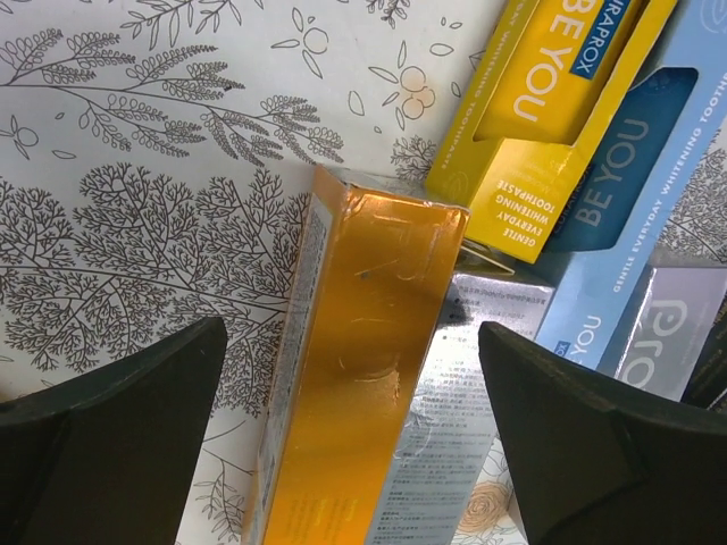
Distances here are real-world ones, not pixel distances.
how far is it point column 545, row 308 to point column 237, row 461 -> Roughly 0.149 m.
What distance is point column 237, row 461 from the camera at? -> Roughly 0.203 m.
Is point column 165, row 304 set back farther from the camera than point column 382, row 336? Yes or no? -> Yes.
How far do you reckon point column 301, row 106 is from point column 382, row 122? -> Roughly 0.030 m.
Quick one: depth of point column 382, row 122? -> Roughly 0.163 m.
